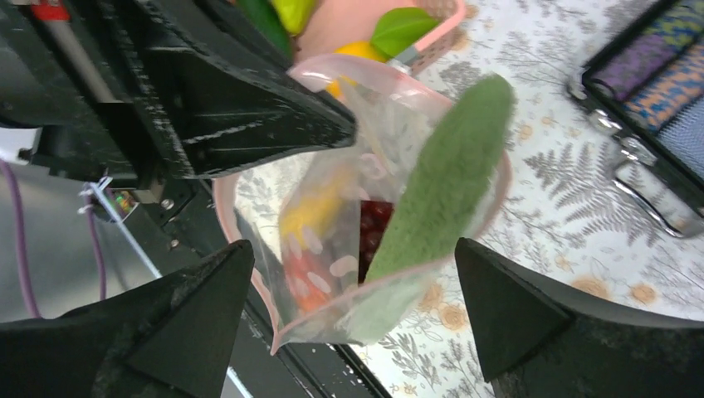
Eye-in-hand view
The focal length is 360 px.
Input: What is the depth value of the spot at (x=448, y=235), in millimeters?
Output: Around 167 mm.
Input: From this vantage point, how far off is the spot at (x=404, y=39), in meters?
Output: Close to 0.377 m.
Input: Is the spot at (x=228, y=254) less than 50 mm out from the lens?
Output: nope
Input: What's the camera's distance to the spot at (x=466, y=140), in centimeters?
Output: About 15.9 cm from the camera.
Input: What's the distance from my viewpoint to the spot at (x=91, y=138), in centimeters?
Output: Roughly 12.7 cm from the viewpoint.
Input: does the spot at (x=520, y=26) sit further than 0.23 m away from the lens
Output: yep
